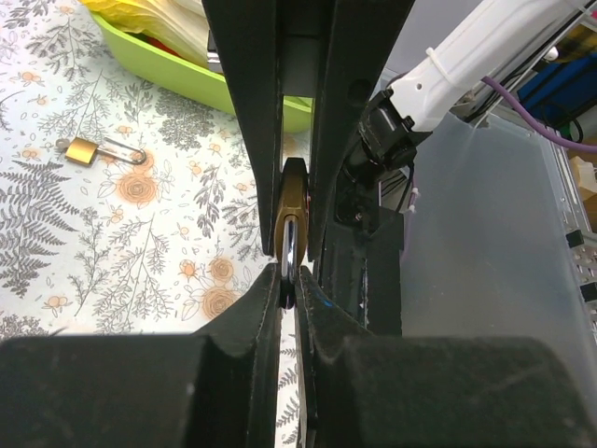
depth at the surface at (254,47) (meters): 0.107
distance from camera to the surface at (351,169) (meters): 0.546
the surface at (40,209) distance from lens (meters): 0.390
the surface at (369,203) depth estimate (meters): 0.547
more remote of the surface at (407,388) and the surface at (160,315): surface at (160,315)
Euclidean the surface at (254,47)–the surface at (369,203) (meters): 0.458
